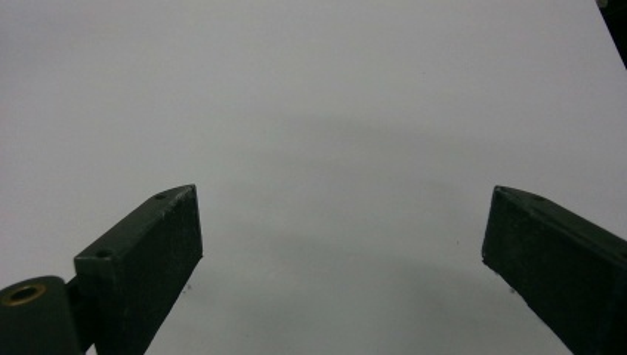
**Question:** Find the distance between pixel column 360, row 56 and the camera.
[A] 19 cm [B] 41 cm [C] 86 cm [D] 181 cm
**Answer:** A

**Question:** closer one? pixel column 552, row 246 / pixel column 401, row 337
[A] pixel column 552, row 246 [B] pixel column 401, row 337
**Answer:** A

**Question:** What's the spatial distance between pixel column 360, row 56 and pixel column 198, row 61?
[A] 6 cm [B] 10 cm [C] 3 cm
**Answer:** B

**Question:** At what distance from the camera does pixel column 221, row 96 appear?
[A] 18 cm [B] 9 cm
**Answer:** A

**Question:** What's the range from the camera to pixel column 266, row 200?
[A] 14 cm [B] 5 cm [C] 8 cm
**Answer:** A

**Question:** What depth does the camera see pixel column 198, row 61 at?
[A] 19 cm [B] 34 cm [C] 11 cm [D] 6 cm
**Answer:** A

**Question:** Depth reading at pixel column 521, row 148?
[A] 15 cm [B] 10 cm [C] 7 cm
**Answer:** A

